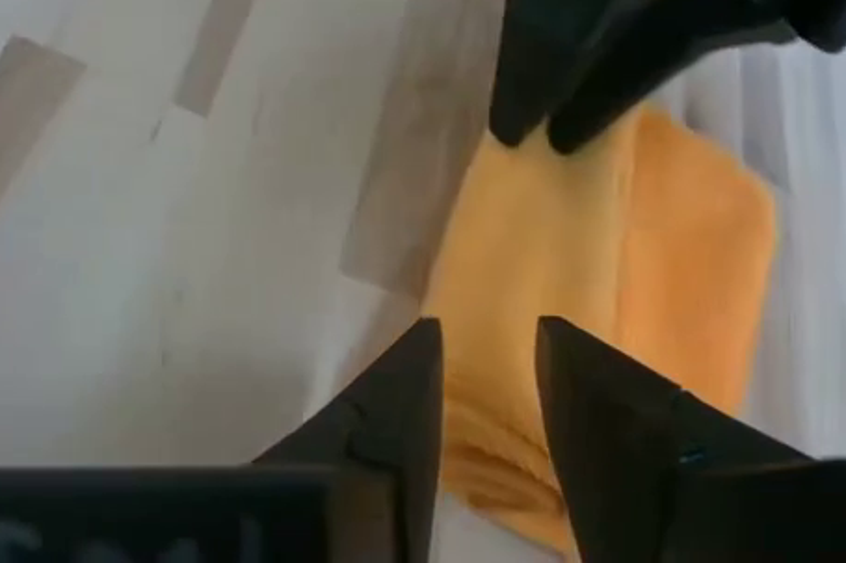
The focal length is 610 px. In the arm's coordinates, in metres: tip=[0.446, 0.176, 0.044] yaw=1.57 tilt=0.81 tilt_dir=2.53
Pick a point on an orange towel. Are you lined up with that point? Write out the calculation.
Orange towel: pixel (674, 251)
Going straight down, the gripper lands at: (362, 356)
Gap right in the image ≈ 0.129 m
Gap up in the image ≈ 0.045 m
Image right, in the arm's axes = (cos(yaw), sin(yaw)) = (cos(1.57), sin(1.57)) = (0.001, 1.000)
Image up, in the arm's axes = (-sin(yaw), cos(yaw)) = (-1.000, 0.001)
Move = gap right × image right + gap up × image up = 0.129 × (0.001, 1.000) + 0.045 × (-1.000, 0.001) = (-0.045, 0.129) m
Goal = tip + move = (0.446, 0.176) + (-0.045, 0.129) = (0.401, 0.305) m
Distance to move = √((-0.045)² + 0.129²) = 0.137 m
Lined up (within 0.02 m)? 0.137 ≥ 0.02, so no
